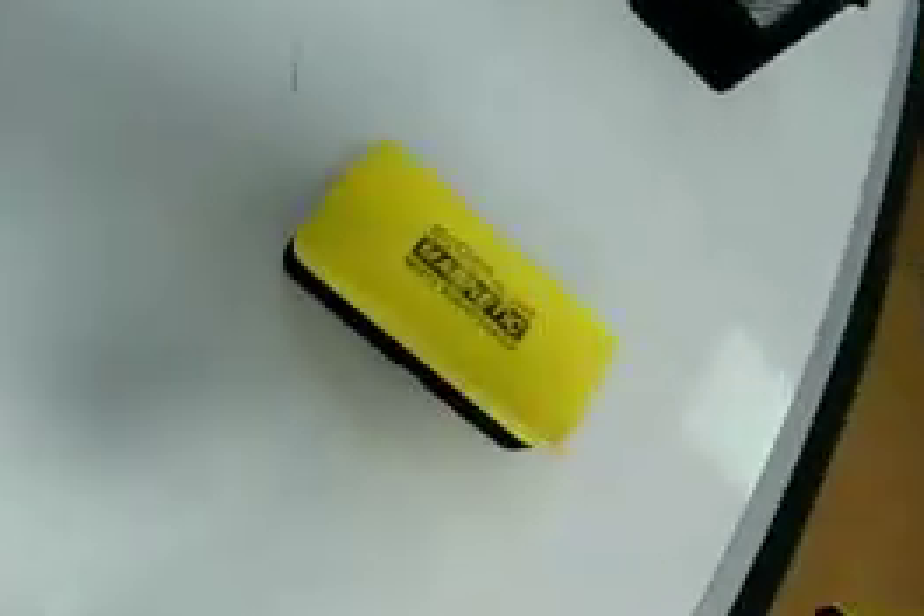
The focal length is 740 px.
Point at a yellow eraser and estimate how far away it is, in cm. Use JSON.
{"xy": [393, 246], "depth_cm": 23.0}
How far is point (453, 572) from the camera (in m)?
0.232
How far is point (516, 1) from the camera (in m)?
0.312
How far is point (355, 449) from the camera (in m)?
0.233
